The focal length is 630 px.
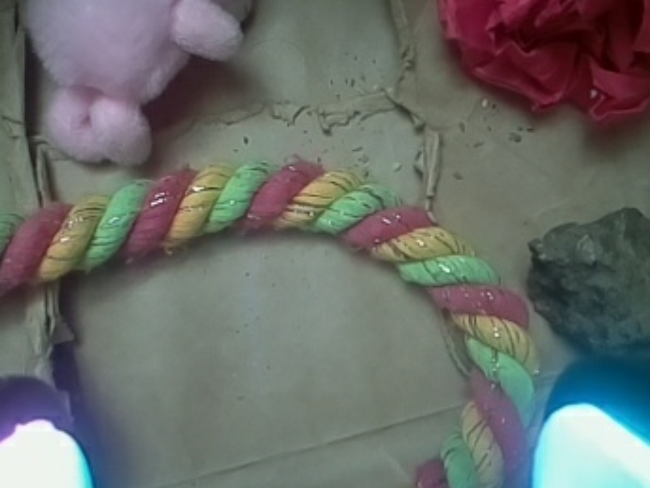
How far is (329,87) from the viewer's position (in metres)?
0.175

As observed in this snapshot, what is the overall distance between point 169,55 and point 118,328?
73 millimetres

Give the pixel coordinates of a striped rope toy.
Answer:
[222, 203]

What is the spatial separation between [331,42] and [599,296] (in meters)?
0.097

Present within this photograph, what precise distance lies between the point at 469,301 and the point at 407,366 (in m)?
0.028

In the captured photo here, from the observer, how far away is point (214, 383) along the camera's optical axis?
0.551 feet

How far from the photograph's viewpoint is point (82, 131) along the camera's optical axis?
0.502ft

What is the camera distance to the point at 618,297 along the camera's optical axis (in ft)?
0.501

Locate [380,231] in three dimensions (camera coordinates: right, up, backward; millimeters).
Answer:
(14, 3, -161)

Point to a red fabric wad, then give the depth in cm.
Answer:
[575,0], 13.6 cm

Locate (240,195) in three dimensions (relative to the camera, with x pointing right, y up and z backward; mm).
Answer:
(-21, 12, -157)

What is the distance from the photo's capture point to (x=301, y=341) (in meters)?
0.171

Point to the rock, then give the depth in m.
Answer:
(603, 280), 0.152 m

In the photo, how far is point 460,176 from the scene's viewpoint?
0.577 ft

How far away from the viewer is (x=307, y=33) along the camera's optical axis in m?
0.174

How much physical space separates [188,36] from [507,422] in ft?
0.390

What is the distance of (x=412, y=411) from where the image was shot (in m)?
0.173
